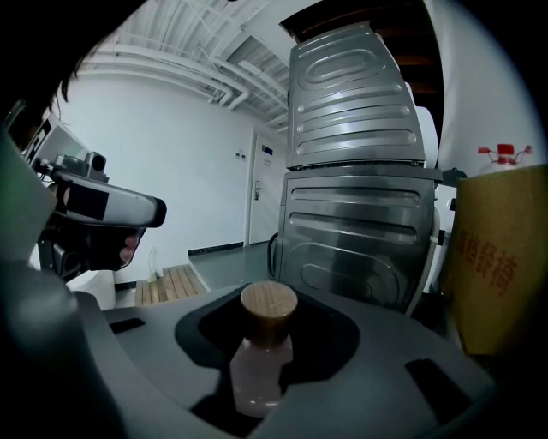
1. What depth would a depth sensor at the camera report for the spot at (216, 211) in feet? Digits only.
5.7
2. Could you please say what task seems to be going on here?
Handling a small capped container
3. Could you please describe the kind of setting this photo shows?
An indoor room with white walls
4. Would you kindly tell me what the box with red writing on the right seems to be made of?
It seems to be made of cardboard.
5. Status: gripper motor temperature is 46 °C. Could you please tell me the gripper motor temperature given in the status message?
The gripper motor temperature is 46 °C.
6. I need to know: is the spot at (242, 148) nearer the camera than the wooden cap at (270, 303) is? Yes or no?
No.
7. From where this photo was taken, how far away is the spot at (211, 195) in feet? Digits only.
5.4
